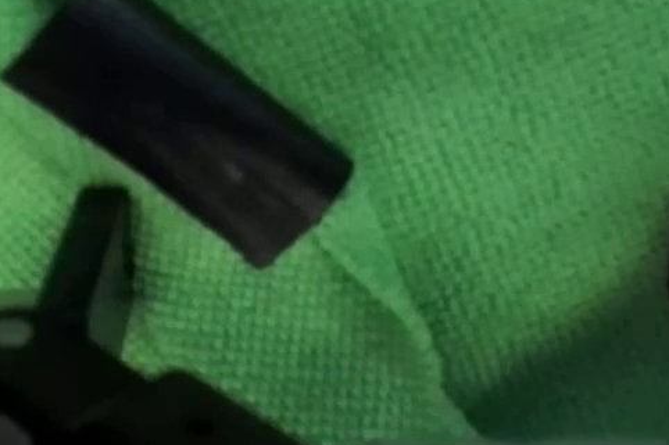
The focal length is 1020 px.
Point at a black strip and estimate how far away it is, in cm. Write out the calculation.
Location: (178, 114)
Edges: (50, 18), (313, 227)
Size in the image = sqrt((313 - 50)^2 + (227 - 18)^2) = 336 px
Real size: about 4.8 cm
Depth = focal length * real size / size in the image = 1020 * 4.8 / 336 = 14.6 cm
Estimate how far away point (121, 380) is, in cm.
10.4
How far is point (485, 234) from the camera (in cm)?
15.8
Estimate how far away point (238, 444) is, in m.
0.088
